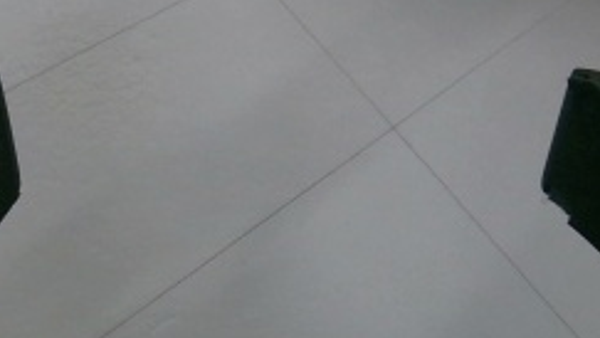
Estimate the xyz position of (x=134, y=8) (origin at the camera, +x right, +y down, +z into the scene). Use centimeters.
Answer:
(-6.7, -6.5, 20.6)

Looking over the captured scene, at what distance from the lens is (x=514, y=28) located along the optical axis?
0.239m

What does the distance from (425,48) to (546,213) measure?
7.9 cm

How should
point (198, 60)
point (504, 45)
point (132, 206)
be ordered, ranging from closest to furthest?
1. point (132, 206)
2. point (198, 60)
3. point (504, 45)

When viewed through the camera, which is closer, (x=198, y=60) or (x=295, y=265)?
(x=295, y=265)

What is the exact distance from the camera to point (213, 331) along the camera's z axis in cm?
17.1

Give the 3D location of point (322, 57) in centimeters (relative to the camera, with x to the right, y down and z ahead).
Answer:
(0.8, -4.5, 21.5)

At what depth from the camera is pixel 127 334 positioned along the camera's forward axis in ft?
0.541

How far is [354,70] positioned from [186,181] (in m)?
0.081

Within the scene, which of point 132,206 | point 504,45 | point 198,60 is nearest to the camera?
point 132,206

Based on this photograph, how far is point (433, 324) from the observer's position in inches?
7.33

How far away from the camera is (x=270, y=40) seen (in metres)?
0.213

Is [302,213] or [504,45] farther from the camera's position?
[504,45]

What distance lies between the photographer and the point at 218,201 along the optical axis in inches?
7.31

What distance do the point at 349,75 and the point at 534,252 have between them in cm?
9.3

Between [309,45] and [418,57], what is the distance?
0.149 feet

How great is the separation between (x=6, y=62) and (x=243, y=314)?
0.126m

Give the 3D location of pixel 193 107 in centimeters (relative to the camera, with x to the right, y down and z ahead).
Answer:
(-4.0, -2.3, 19.6)

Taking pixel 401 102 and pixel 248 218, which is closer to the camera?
pixel 248 218

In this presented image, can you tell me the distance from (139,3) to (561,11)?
18.6 cm

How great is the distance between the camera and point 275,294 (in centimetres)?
17.9

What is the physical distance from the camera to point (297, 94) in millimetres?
207

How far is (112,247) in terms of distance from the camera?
0.567ft
